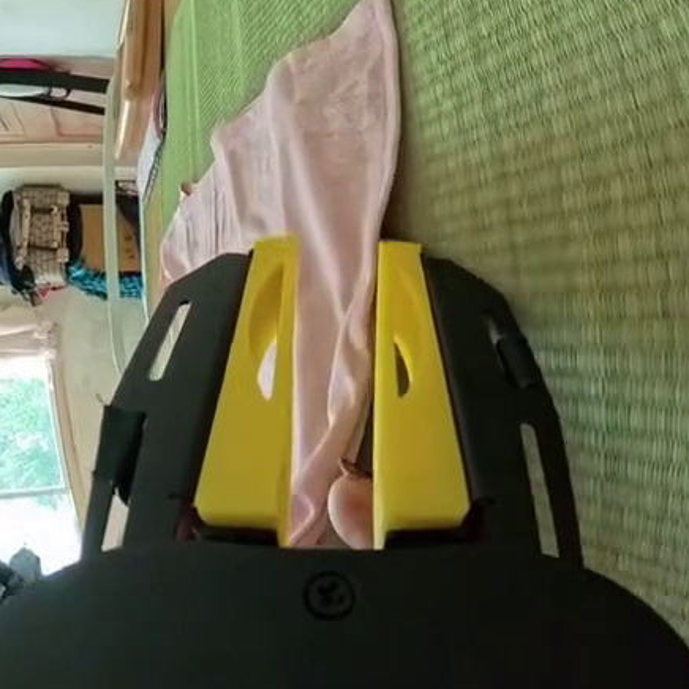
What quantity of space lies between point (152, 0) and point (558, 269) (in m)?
1.006

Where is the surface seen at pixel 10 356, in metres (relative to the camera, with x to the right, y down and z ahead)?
(-2.440, 0.193, 2.759)

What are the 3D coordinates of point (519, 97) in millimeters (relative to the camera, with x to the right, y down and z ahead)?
(63, -84, 133)

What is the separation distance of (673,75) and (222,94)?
45.7cm

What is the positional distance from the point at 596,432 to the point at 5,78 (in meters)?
1.661

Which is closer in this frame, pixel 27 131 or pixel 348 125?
pixel 348 125

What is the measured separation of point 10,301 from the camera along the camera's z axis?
8.839 feet

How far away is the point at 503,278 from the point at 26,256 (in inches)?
104.51

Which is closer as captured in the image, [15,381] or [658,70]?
[658,70]

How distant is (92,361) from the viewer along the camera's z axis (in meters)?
3.071

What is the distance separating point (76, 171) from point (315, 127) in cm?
244.7

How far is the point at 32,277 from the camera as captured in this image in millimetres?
2158

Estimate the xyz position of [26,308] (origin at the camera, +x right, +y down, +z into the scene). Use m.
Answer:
(-2.295, -0.161, 2.740)

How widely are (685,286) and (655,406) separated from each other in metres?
0.036

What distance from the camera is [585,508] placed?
0.448 ft

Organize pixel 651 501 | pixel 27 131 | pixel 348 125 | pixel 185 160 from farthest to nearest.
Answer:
1. pixel 27 131
2. pixel 185 160
3. pixel 348 125
4. pixel 651 501

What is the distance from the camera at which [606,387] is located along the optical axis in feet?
0.416

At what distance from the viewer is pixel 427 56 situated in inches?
6.49

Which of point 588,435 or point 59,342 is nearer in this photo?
point 588,435

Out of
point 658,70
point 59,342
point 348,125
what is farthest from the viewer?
point 59,342

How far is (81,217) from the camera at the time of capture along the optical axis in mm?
2336

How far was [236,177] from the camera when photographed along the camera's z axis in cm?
36.1

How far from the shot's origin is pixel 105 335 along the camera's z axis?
3.055 m
